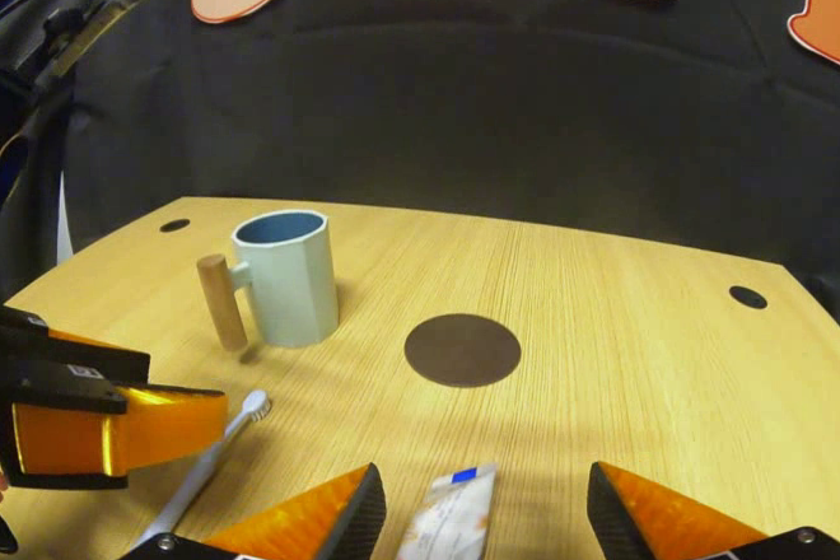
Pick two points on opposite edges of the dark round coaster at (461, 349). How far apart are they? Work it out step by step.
True size ≈ 8.7 cm
Opposite edges: (405, 350), (521, 350)
Size in pixels = 521 − 405 = 116 px
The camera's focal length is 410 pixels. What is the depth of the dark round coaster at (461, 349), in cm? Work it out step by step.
Depth = focal length × true size / size in pixels = 410 × 8.7 / 116 = 30.7 cm
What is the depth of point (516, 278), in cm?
39.7
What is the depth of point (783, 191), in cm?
39.8
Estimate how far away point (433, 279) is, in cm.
38.4
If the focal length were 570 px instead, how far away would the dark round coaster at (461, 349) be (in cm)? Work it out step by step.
Depth = focal length × true size / size in pixels = 570 × 8.7 / 116 = 42.8 cm
